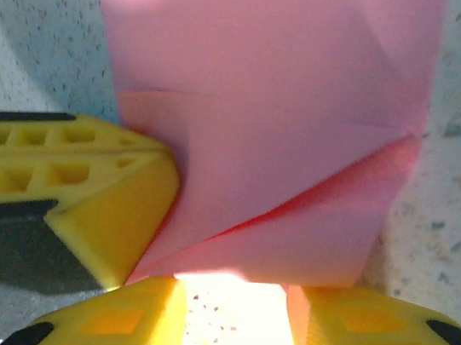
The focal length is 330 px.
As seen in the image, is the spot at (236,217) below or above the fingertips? above
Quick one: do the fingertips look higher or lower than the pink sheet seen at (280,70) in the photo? lower
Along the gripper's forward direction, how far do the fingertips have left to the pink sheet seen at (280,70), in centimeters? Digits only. 1.7
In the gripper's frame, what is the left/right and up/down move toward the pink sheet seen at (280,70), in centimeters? right 1.1 and up 5.6
